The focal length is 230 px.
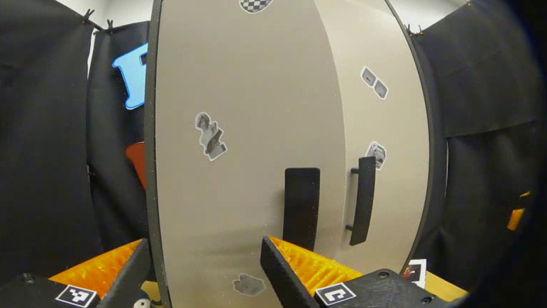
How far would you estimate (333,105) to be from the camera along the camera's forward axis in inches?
8.85

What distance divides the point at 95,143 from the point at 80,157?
4.50 inches

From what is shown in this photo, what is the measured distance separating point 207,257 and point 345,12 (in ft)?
1.474

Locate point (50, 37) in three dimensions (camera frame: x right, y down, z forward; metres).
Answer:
(-0.813, -0.527, 0.434)

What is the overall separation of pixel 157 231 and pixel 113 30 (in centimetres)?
120.2

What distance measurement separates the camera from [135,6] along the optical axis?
1.177 metres

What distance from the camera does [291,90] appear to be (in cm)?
23.6

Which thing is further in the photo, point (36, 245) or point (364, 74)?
point (36, 245)

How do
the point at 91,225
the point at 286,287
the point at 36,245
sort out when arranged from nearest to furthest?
the point at 286,287 < the point at 36,245 < the point at 91,225

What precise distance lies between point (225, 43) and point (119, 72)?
36.11 inches

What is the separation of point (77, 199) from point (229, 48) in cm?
93.1

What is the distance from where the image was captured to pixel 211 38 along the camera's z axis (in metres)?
0.260

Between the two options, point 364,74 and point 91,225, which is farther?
point 91,225

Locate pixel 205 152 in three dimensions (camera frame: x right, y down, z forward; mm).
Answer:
(-82, -1, 266)

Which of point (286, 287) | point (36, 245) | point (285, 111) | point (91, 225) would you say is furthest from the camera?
point (91, 225)

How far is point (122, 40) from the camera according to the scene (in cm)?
81.5

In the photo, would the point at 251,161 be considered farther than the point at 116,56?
No

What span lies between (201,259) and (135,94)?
903mm

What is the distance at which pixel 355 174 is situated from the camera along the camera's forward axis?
25.3 cm

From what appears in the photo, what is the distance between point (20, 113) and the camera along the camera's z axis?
371mm

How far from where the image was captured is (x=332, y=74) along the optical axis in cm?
22.3

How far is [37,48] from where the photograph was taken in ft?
1.271

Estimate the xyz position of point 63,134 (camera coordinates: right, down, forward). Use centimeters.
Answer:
(-79.9, -7.6, 59.5)
